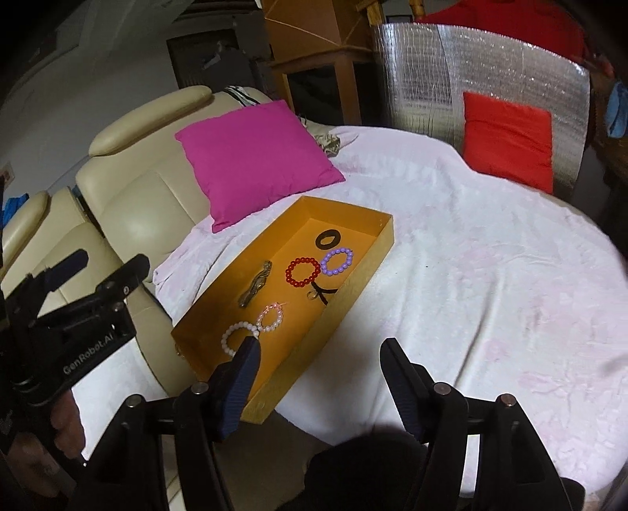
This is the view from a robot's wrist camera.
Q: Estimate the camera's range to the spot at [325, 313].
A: 296 millimeters
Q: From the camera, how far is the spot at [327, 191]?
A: 618 millimeters
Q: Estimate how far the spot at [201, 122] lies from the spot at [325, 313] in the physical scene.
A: 680 millimeters
